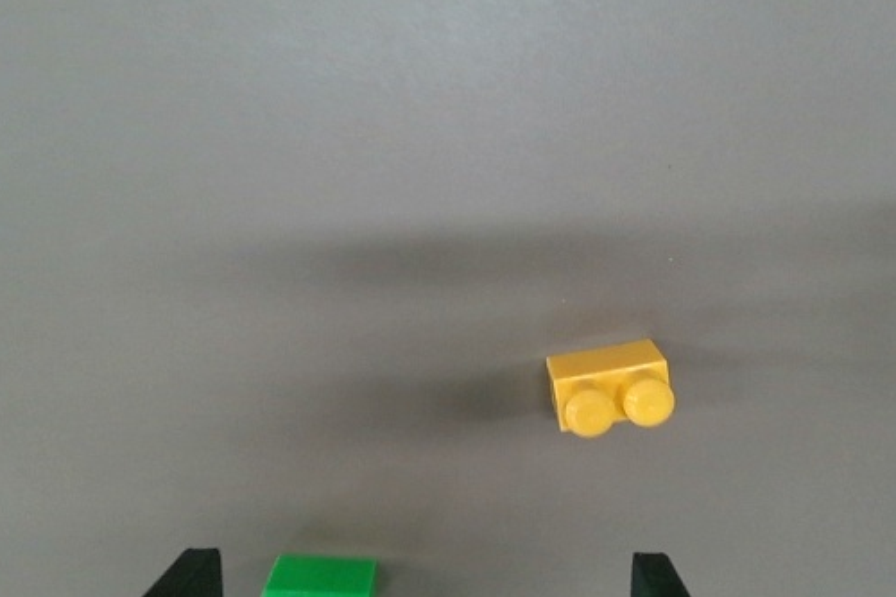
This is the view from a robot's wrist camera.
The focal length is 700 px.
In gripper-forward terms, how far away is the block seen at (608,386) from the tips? That'd be 0.210 m.
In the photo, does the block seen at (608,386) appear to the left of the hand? No.
